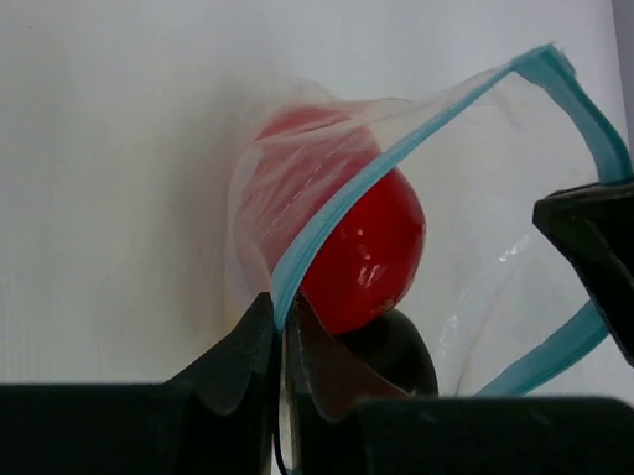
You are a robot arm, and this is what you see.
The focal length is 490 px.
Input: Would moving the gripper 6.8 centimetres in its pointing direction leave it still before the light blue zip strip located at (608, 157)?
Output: No
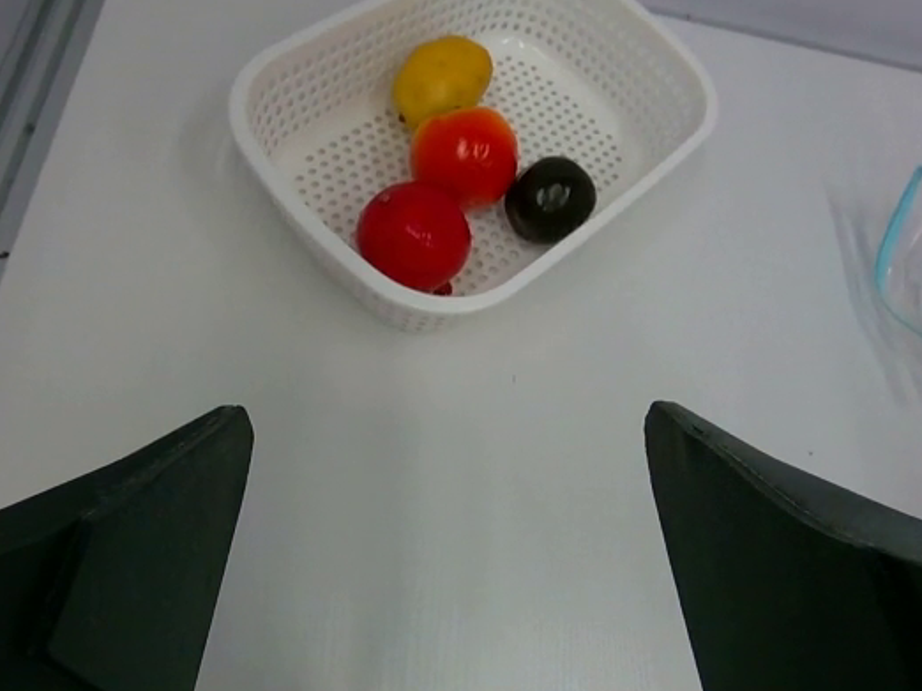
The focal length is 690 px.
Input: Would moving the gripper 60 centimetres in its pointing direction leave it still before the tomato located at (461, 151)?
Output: No
